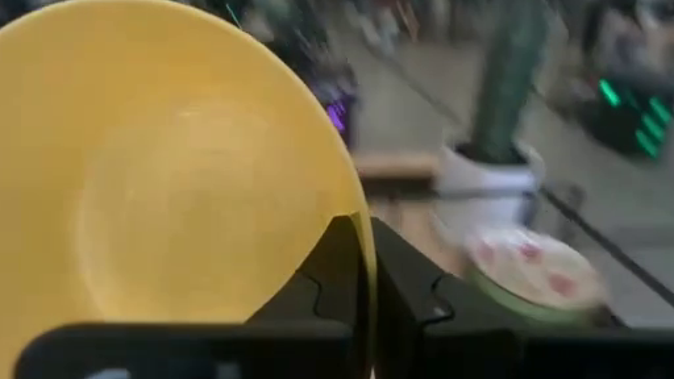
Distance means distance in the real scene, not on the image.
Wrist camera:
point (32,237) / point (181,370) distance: 132 millimetres.
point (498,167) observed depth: 631 millimetres.
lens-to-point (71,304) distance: 143 millimetres.
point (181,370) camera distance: 37 millimetres.
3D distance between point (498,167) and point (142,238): 569 millimetres.
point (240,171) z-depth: 142 millimetres.
